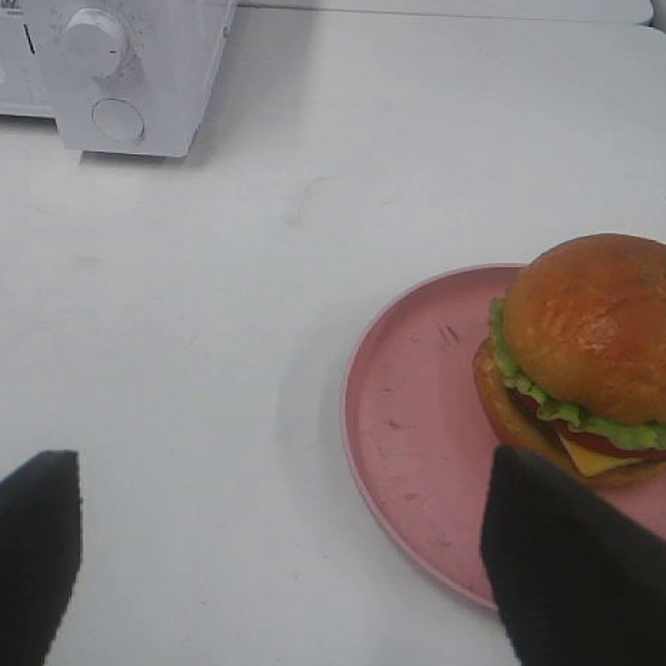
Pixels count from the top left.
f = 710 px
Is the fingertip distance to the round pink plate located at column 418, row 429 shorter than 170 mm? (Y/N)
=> N
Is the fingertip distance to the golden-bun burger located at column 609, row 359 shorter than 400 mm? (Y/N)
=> Y
